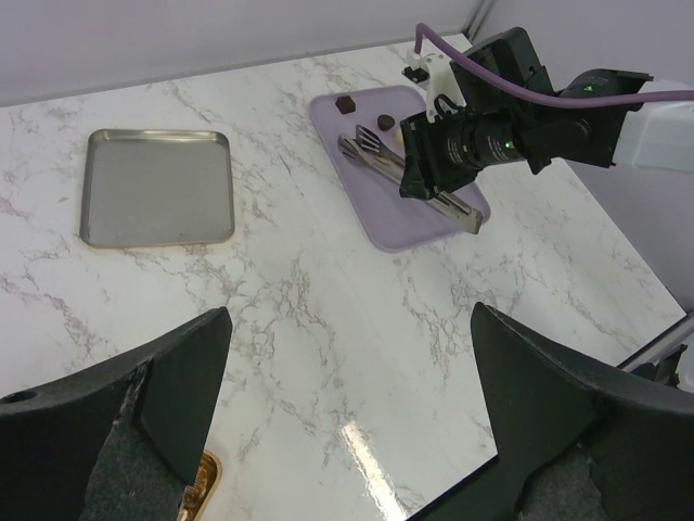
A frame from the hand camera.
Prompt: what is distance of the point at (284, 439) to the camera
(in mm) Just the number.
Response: 478

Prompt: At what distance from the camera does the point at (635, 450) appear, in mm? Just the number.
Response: 62

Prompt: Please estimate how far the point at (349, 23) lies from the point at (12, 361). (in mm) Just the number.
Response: 724

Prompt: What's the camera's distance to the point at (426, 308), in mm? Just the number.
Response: 594

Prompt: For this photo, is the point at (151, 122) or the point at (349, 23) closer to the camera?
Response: point at (151, 122)

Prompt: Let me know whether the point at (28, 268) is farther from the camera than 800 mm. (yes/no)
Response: No.

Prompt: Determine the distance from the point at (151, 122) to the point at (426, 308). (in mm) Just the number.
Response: 485

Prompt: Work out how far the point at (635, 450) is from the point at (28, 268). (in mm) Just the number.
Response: 602

